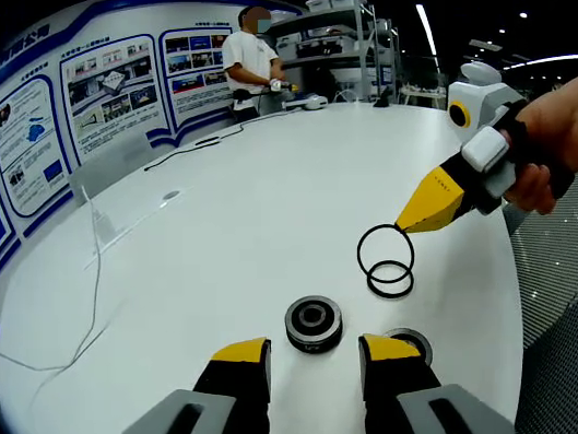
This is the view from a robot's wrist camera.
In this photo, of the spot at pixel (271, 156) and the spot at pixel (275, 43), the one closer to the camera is the spot at pixel (271, 156).
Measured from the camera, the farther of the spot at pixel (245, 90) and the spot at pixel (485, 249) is the spot at pixel (245, 90).
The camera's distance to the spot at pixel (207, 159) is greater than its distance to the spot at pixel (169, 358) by 515 mm.
